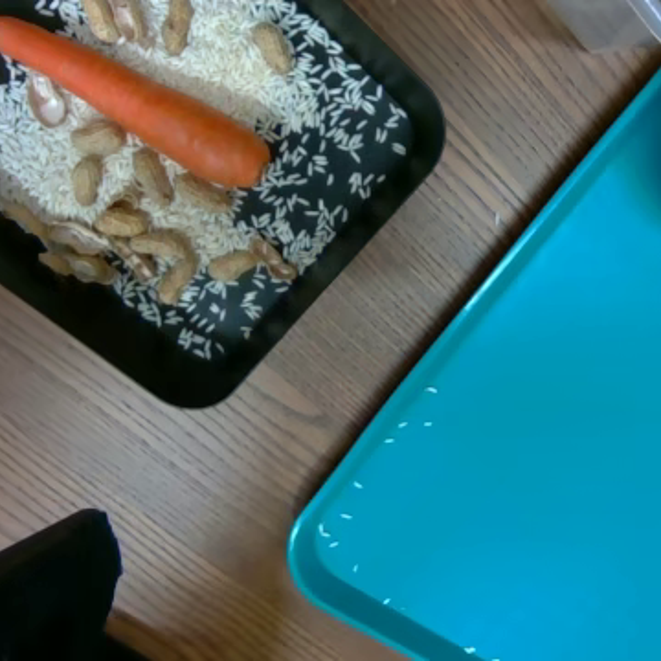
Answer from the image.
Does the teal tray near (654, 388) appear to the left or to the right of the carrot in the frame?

right

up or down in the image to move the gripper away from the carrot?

down

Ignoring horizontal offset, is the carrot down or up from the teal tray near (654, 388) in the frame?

up

